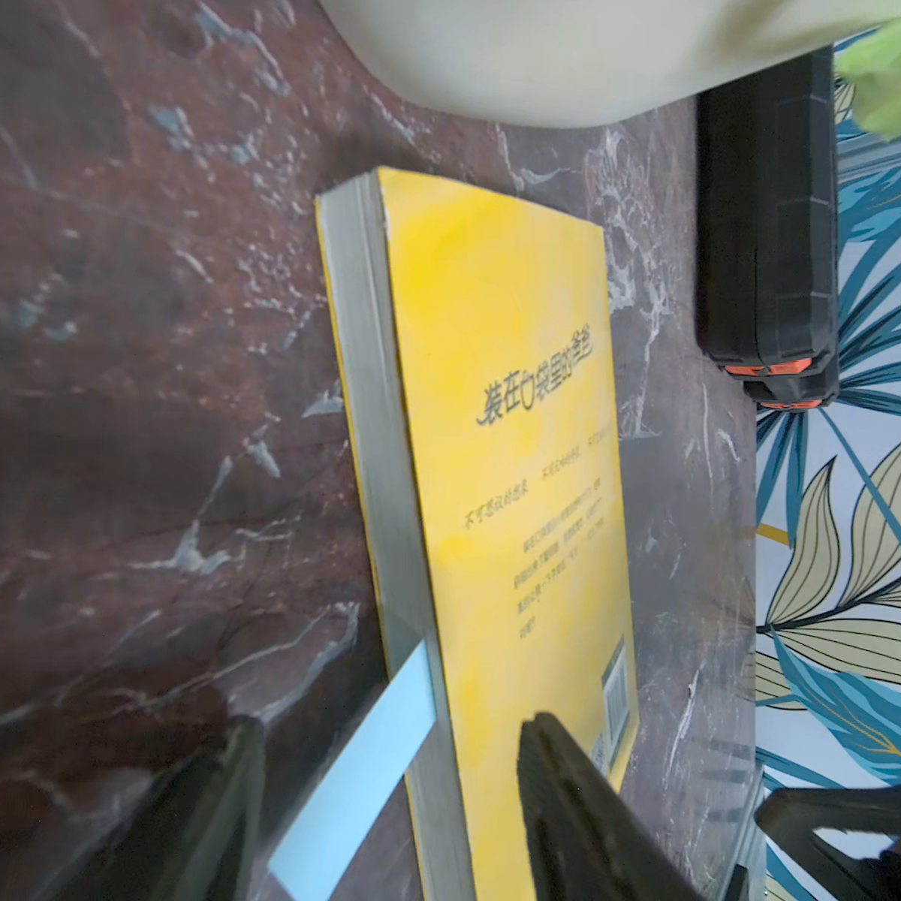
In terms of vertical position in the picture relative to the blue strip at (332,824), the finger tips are further up.
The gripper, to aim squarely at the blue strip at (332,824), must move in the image down.
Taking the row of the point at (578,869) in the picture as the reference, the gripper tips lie above it.
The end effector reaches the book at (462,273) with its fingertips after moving 1.8 cm right, 6.8 cm up and 6.3 cm forward.
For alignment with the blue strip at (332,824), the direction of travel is left.
